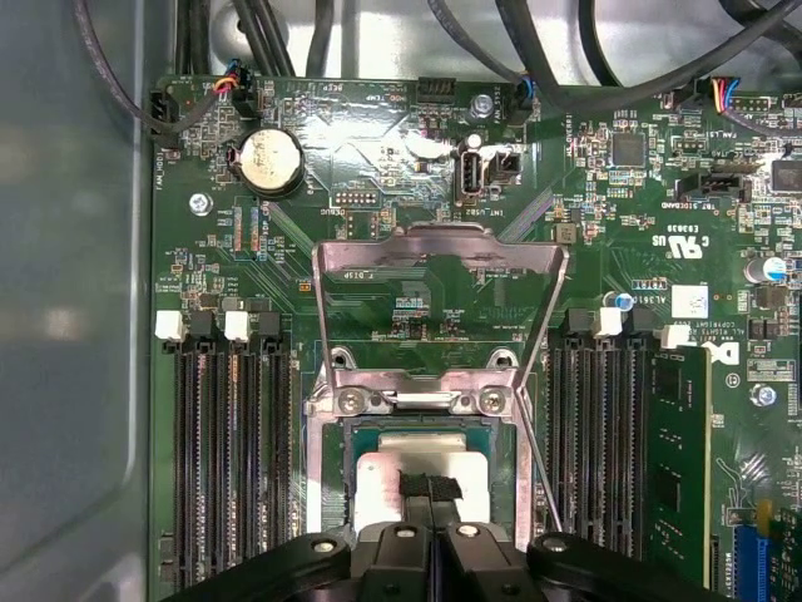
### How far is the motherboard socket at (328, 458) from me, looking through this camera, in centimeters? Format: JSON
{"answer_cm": 16.6}

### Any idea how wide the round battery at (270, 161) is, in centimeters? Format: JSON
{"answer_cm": 2.2}

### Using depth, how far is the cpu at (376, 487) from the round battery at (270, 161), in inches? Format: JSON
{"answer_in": 4.4}

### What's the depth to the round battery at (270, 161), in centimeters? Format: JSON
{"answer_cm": 16.2}

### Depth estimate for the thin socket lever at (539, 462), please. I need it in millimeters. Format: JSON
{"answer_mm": 169}

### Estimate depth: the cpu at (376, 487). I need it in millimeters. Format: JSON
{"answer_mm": 157}

